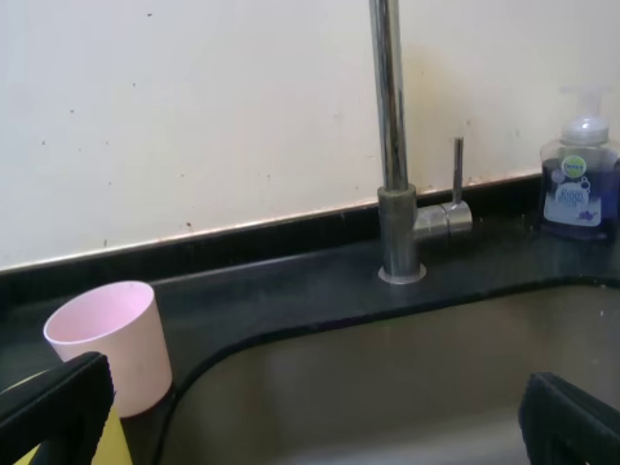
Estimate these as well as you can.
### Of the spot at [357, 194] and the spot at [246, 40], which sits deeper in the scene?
The spot at [357, 194].

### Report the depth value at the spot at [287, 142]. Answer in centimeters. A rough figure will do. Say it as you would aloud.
Forty-nine centimetres.

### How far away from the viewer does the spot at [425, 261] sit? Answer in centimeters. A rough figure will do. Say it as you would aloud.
Forty-seven centimetres.

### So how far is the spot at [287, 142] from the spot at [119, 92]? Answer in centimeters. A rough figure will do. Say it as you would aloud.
Nineteen centimetres.

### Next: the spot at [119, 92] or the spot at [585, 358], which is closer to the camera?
The spot at [585, 358].

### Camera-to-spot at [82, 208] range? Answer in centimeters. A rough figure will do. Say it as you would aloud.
Fifty centimetres.

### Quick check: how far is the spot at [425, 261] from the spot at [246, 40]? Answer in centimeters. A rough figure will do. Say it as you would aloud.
Thirty-one centimetres.

